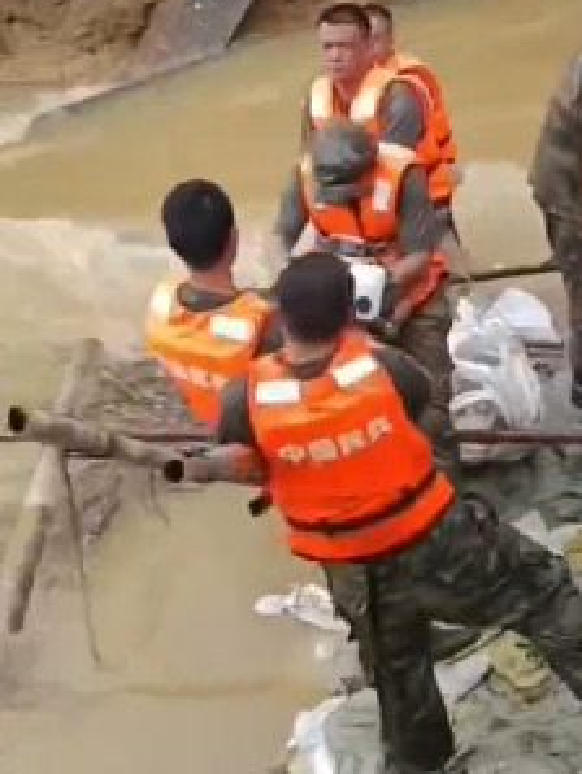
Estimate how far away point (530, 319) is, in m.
7.42
